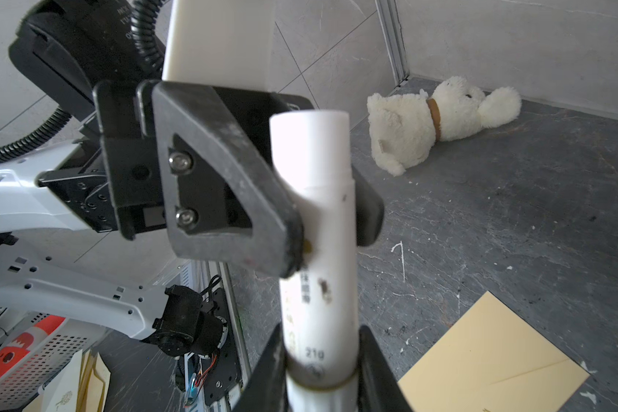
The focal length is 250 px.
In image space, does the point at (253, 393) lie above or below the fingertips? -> The point at (253, 393) appears below the fingertips in the picture.
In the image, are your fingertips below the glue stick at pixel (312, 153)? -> Yes.
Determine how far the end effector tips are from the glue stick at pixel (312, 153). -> 2.7 in from the fingertips.
